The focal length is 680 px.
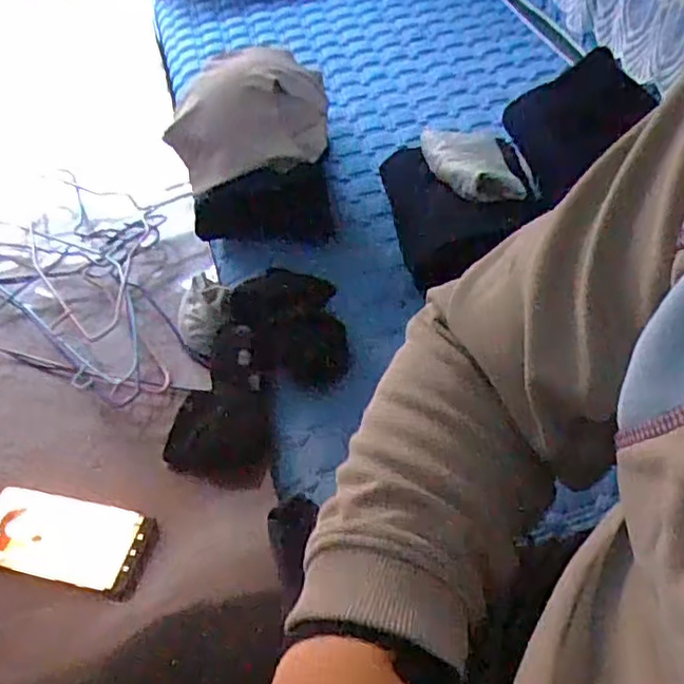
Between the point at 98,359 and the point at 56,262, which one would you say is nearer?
the point at 98,359

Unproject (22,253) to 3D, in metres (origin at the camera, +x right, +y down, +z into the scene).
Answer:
(-0.422, -0.116, 0.900)

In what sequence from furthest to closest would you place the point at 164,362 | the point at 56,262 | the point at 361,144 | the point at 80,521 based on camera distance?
the point at 361,144 → the point at 56,262 → the point at 164,362 → the point at 80,521

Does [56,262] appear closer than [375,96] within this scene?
Yes

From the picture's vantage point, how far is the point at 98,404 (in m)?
0.743

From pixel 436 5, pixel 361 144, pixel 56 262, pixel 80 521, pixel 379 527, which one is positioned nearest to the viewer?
pixel 379 527

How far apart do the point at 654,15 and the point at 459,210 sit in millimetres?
398

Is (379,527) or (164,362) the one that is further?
(164,362)

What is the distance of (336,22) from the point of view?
122.1 centimetres

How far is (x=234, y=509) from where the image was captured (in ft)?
2.113

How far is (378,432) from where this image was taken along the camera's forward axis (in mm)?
326

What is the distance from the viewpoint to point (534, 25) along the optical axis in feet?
3.774

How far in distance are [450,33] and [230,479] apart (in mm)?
883

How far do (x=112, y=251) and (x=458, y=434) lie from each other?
0.658 metres

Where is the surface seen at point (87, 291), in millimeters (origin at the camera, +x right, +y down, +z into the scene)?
(-307, -60, 822)

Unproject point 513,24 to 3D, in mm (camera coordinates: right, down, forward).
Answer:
(290, -536, 1152)

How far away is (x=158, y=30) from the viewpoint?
134.4 centimetres

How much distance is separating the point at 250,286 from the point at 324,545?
46.3 centimetres

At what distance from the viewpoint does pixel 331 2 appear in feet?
4.141

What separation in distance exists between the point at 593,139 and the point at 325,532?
78.9 cm

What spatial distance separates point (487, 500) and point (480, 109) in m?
0.828

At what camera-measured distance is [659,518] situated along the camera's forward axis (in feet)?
0.673

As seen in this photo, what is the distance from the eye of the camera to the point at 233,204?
31.71 inches
